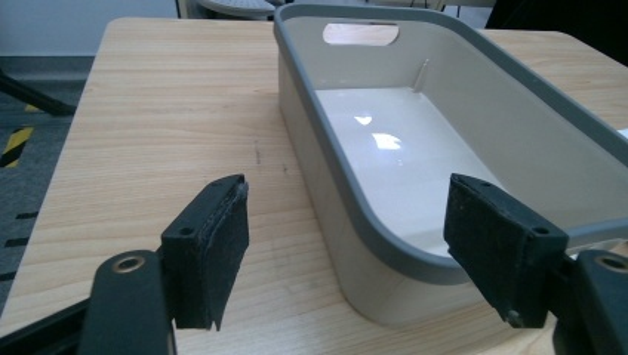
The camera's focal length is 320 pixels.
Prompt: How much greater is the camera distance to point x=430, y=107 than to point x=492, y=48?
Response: 0.076m

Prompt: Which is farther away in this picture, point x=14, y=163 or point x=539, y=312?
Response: Point x=14, y=163

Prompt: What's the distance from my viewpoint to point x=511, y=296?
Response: 0.072m

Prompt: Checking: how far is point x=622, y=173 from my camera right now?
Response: 0.203m

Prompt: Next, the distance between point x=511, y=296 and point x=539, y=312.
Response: 0.006m

